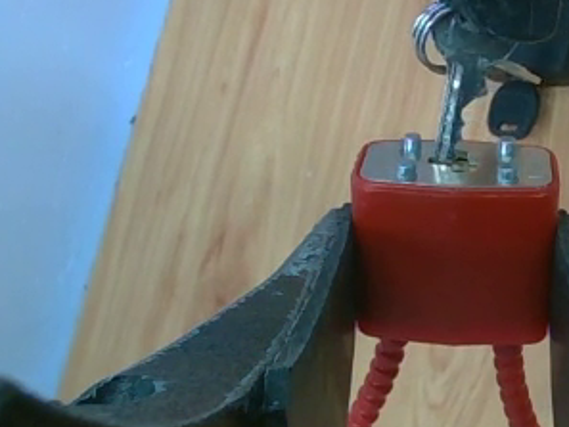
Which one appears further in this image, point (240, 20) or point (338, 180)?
point (240, 20)

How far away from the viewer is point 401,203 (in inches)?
5.09

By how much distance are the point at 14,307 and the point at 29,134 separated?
125 mm

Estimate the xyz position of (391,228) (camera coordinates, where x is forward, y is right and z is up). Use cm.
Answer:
(13.2, 1.7, -0.2)

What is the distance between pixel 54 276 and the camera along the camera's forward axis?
668 millimetres

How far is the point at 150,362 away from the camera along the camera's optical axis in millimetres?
88

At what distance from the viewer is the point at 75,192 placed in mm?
662

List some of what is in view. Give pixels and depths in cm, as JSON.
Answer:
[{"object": "key", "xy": [453, 110], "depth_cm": 13.2}, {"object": "red padlock", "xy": [455, 272], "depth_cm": 13.2}]

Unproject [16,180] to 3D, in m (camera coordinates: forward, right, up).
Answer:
(0.636, -0.183, 0.025)

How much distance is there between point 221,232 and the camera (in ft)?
1.806

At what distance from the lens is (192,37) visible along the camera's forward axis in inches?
24.36

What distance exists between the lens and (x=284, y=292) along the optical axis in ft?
0.349

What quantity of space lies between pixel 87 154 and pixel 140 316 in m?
0.139

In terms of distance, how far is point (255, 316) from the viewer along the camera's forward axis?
0.099 m

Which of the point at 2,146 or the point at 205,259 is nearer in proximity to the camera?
the point at 205,259

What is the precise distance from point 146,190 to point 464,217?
0.511 metres

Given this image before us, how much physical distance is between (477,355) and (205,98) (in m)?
0.288

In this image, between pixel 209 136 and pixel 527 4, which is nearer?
pixel 527 4
